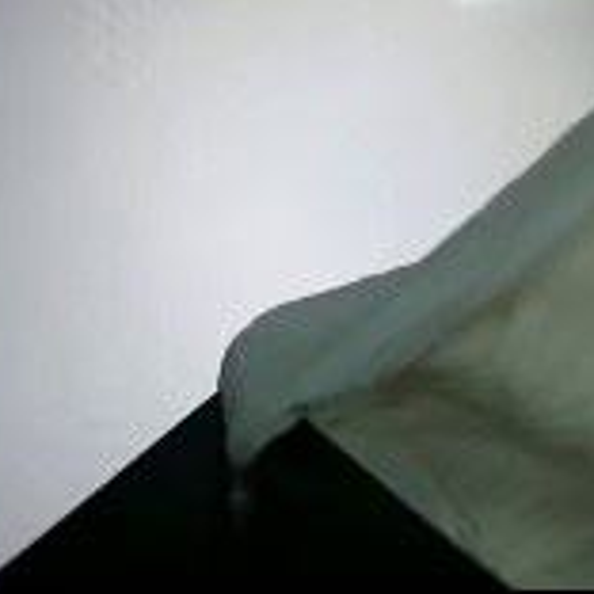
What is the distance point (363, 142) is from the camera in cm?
27.5

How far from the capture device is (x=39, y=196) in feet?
0.958

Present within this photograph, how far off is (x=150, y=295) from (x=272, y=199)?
4.9 centimetres

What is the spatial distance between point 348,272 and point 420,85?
5.9cm

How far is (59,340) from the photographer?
292 mm

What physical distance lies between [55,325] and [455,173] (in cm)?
13.4

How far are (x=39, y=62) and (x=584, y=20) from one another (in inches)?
6.54

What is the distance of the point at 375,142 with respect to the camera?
275 mm

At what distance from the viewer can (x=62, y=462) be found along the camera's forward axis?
0.291 m

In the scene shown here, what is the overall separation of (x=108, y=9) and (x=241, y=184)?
0.072 meters

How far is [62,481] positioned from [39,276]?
0.220 feet

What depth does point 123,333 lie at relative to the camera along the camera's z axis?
0.289 metres

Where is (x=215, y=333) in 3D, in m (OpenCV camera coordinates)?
(-0.025, 0.011, 0.283)

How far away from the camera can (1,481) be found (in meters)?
0.294

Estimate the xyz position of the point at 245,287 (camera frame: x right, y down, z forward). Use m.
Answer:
(-0.016, -0.003, 0.282)

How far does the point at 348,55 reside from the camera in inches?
10.84

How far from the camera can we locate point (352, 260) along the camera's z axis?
0.907 feet

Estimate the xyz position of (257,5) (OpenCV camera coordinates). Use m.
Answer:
(-0.012, -0.089, 0.279)
